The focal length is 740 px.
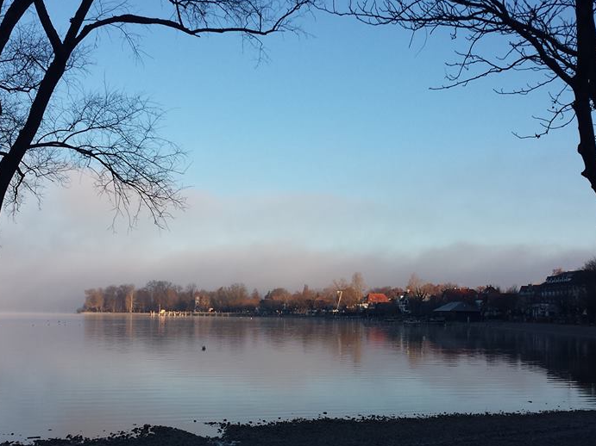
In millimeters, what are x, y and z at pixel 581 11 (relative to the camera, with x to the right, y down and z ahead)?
(3716, -2768, 9797)

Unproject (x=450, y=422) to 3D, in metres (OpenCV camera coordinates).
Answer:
(4.07, 5.32, 19.47)

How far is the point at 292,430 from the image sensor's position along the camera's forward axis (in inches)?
723

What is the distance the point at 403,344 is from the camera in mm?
69007

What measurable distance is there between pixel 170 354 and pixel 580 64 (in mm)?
42972

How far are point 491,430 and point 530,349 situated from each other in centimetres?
4824

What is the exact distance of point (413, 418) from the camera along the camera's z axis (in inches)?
819

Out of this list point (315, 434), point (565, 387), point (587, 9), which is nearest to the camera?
point (587, 9)

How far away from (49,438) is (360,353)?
126 ft

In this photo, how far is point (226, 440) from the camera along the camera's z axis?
17.2m

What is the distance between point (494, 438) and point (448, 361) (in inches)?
1330

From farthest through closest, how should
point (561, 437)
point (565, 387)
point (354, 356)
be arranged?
point (354, 356), point (565, 387), point (561, 437)

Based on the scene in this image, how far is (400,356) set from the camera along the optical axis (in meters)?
51.2

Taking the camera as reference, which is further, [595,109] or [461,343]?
[461,343]

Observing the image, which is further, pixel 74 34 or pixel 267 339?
pixel 267 339

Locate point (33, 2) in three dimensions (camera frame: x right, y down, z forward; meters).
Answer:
(-3.82, -3.19, 10.73)

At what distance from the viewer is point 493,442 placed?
13641mm

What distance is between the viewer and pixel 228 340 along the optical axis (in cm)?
7105

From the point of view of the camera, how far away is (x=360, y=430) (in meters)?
18.3

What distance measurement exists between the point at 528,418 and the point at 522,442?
273 inches

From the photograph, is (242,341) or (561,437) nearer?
(561,437)

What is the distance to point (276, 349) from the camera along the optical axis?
185 ft

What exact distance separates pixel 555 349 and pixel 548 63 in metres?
55.9
